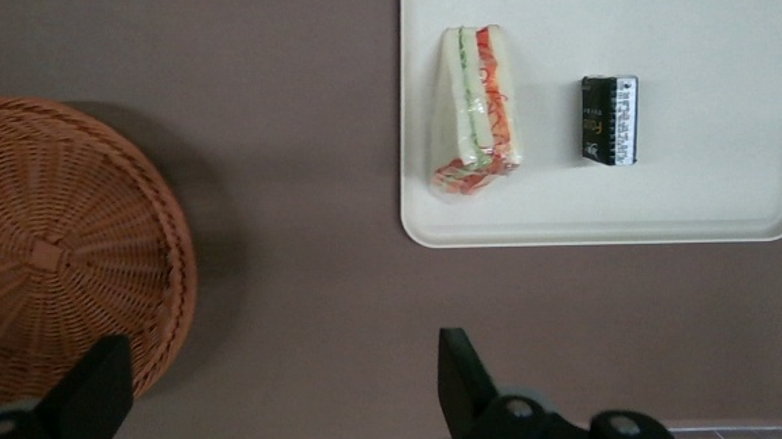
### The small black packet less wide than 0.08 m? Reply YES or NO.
YES

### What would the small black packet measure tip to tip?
0.073 m

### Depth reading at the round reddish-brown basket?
0.478 m

